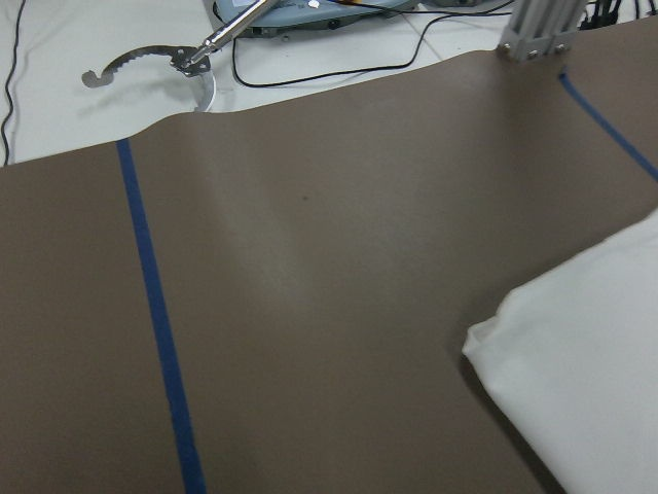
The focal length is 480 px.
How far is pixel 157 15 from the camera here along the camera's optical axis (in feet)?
2.29

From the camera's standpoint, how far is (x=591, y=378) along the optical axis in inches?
11.33

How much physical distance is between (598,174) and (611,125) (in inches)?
2.71

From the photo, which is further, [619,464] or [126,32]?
[126,32]

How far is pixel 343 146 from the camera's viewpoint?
1.308ft

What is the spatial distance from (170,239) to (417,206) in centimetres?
18.4

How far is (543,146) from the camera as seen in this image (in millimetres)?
404

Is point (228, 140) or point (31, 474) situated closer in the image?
point (31, 474)

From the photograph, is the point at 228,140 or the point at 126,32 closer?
the point at 228,140

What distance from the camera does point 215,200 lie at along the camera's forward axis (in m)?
0.36

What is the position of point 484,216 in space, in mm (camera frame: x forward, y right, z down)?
(360, 117, -25)

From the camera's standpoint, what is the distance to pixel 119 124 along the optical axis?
1.849 feet

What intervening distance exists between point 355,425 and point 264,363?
0.07 metres

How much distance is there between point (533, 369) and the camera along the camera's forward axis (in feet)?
0.95

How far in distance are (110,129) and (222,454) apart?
43.8 centimetres

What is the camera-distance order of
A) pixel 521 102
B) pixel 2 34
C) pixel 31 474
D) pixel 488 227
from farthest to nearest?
1. pixel 2 34
2. pixel 521 102
3. pixel 488 227
4. pixel 31 474

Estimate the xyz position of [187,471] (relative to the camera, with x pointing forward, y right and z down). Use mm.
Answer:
(254, -76, 118)

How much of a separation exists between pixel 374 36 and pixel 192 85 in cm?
26.6

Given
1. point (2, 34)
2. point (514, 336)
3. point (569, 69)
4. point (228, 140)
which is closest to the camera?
point (514, 336)

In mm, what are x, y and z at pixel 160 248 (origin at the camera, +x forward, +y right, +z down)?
(336, -118, -1)

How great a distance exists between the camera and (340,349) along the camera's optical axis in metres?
0.30

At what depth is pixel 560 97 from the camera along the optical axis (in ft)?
1.45

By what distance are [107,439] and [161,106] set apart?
0.43m
